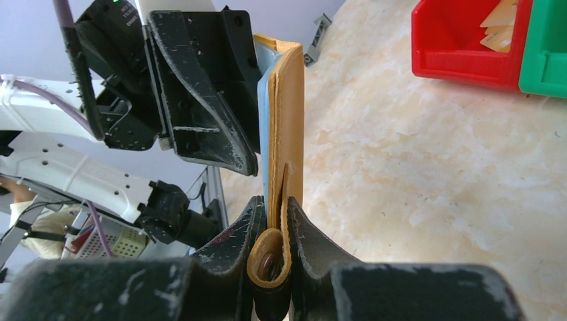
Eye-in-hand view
Estimate the distance between the camera and the point at x=441, y=209.
25.2 centimeters
So which is further, the point at x=239, y=148 or the point at x=326, y=261?
the point at x=239, y=148
Report the depth value at the point at x=207, y=239.
54.1 centimeters
